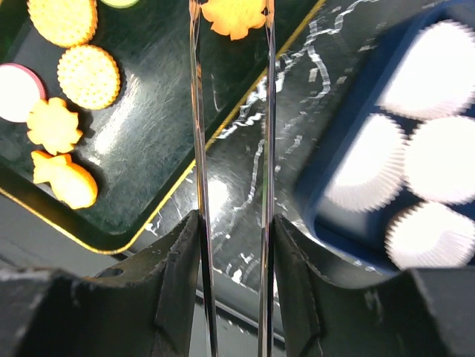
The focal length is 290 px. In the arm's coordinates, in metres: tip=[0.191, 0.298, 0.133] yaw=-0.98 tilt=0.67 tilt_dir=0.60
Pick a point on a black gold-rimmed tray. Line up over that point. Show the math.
Black gold-rimmed tray: at (136, 145)
Spot straight below the gripper: (240, 177)
Offset right in the image ≈ -0.091 m
Offset up in the image ≈ 0.030 m
Image right, in the arm's axes = (cos(yaw), sin(yaw)) = (cos(-0.98), sin(-0.98)) = (0.557, -0.830)
Image up, in the arm's axes = (-sin(yaw), cos(yaw)) = (0.830, 0.557)
Move = offset right × image right + offset up × image up = -0.091 × (0.557, -0.830) + 0.030 × (0.830, 0.557) = (-0.026, 0.092) m
Target = tip + move = (0.191, 0.298) + (-0.026, 0.092) = (0.165, 0.390) m
Length of the move = √((-0.026)² + 0.092²) = 0.096 m
Lined up already (within 0.02 m)? 0.096 ≥ 0.02, so no
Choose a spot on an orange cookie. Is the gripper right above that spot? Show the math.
Orange cookie: at (87, 71)
Spot straight below the gripper: (240, 177)
Offset right in the image ≈ -0.118 m
Offset up in the image ≈ 0.089 m
Image right, in the arm's axes = (cos(yaw), sin(yaw)) = (cos(-0.98), sin(-0.98)) = (0.557, -0.830)
Image up, in the arm's axes = (-sin(yaw), cos(yaw)) = (0.830, 0.557)
Move = offset right × image right + offset up × image up = -0.118 × (0.557, -0.830) + 0.089 × (0.830, 0.557) = (0.008, 0.148) m
Target = tip + move = (0.191, 0.298) + (0.008, 0.148) = (0.199, 0.446) m
Length of the move = √(0.008² + 0.148²) = 0.148 m
Lined up (within 0.02 m)? 0.148 ≥ 0.02, so no
